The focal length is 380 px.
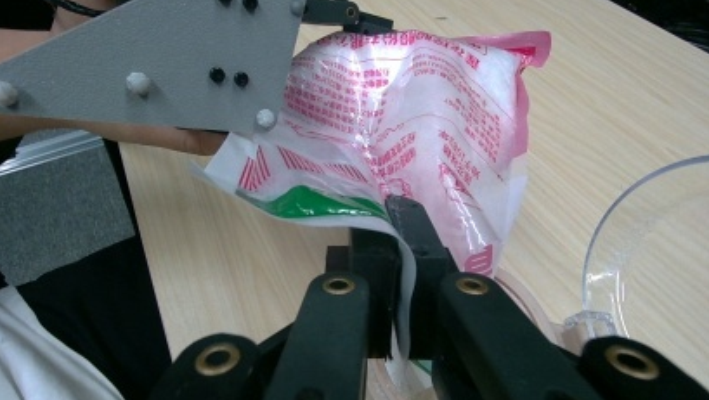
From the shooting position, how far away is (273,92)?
11.6 cm

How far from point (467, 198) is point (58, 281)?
0.365 meters

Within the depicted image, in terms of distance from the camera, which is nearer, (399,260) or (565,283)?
(399,260)

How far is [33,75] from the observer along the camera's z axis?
85 mm

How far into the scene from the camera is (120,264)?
35.8 centimetres

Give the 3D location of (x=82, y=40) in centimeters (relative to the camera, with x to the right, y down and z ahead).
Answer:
(-6.4, -3.8, 8.7)

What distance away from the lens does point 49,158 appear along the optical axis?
1.145 meters

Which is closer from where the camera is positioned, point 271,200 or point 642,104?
point 271,200

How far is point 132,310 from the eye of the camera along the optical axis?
0.329m

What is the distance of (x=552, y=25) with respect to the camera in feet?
1.485

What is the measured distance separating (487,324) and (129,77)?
9.9 cm

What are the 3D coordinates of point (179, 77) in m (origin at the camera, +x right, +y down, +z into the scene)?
(-0.047, -0.033, 0.101)

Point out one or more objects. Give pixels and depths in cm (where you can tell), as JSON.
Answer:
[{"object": "bag", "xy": [397, 106], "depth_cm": 15.7}, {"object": "clear plastic bowl", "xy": [633, 246]}]

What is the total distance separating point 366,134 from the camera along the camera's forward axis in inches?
6.18

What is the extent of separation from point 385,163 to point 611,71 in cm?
38.0

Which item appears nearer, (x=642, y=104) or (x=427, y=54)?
(x=427, y=54)

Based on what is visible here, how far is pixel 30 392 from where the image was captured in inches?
9.43

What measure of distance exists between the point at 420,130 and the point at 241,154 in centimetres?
6.9
